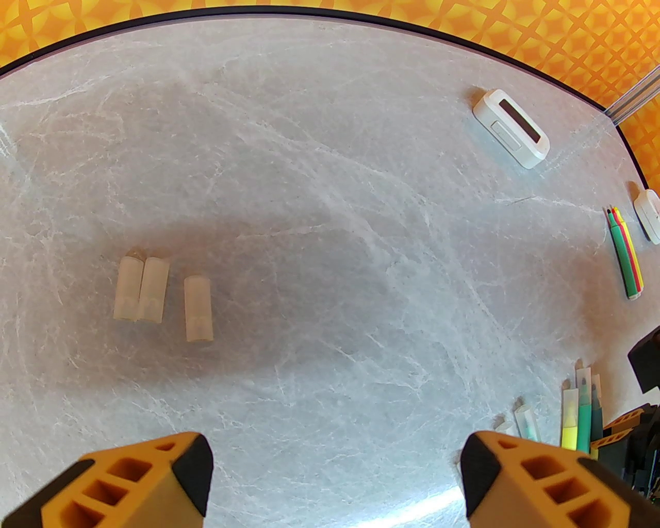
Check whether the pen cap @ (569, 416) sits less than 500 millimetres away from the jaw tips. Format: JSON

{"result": true}

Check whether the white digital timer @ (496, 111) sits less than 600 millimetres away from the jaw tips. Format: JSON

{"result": true}

